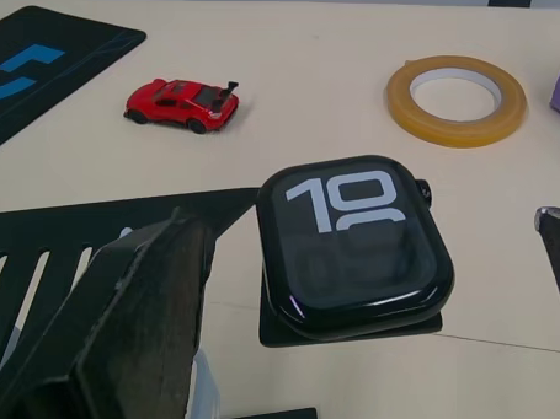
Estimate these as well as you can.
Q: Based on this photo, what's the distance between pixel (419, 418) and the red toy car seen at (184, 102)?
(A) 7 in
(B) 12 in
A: (B) 12 in
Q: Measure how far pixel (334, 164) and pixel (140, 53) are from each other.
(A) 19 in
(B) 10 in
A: (A) 19 in
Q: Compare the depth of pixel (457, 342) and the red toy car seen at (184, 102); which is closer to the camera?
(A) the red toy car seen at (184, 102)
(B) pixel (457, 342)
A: (B) pixel (457, 342)
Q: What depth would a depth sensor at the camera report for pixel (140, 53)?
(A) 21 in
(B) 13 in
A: (A) 21 in
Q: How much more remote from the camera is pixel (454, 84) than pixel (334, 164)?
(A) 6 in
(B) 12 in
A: (B) 12 in
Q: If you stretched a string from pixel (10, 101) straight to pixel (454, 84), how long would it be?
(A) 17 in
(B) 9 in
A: (A) 17 in
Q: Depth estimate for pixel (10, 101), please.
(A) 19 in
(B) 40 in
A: (A) 19 in
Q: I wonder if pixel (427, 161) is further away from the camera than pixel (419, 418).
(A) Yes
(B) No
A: (A) Yes
